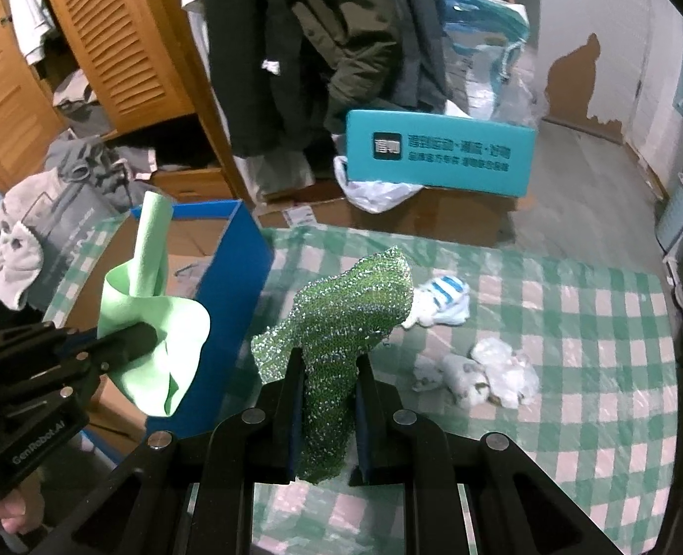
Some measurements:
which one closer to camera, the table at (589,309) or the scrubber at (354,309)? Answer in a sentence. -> Measured from the camera, the closer of the table at (589,309) and the scrubber at (354,309) is the scrubber.
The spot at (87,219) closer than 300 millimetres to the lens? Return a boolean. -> false
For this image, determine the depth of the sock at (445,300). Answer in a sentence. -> Seen from the camera, the sock at (445,300) lies at a depth of 30.4 centimetres.
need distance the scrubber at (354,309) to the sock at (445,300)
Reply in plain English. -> Straight-line distance, the scrubber at (354,309) to the sock at (445,300): 20.9 centimetres.
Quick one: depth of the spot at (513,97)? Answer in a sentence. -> The range from the camera to the spot at (513,97) is 42.2 centimetres.
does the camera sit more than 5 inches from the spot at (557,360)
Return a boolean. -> true
